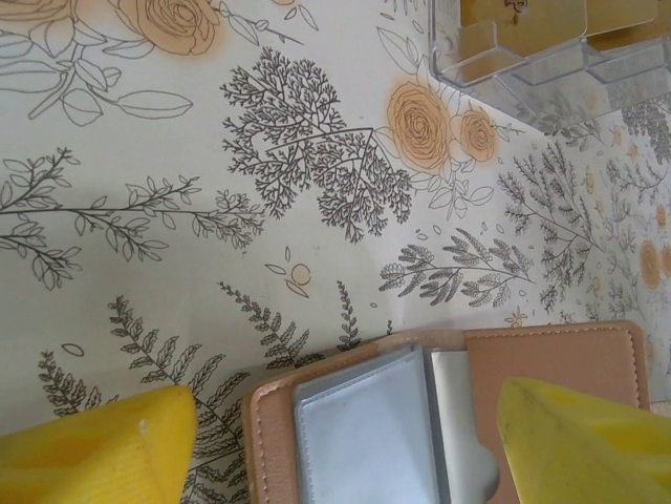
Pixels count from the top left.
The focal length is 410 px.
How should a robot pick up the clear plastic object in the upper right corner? Gently, keeping it upright.
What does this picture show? It shows an open brown wallet-like case and a clear plastic holder on a floral-patterned surface, with yellow gripper fingers at the bottom edge.
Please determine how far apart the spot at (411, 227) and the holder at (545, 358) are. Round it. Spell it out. seven centimetres
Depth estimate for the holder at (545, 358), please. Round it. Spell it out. fourteen centimetres
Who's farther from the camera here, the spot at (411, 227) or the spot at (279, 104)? the spot at (411, 227)
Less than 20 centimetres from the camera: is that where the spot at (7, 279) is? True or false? true
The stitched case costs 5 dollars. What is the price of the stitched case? The stitched case costs 5 dollars.
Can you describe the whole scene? A white surface printed with dark leafy sprigs and orange flowers fills most of the view. An open brown case with stitched edges and a clear sleeve lies near the bottom, between two yellow gripper fingers. A clear plastic holder with gold-brown items inside stands in the upper right corner.
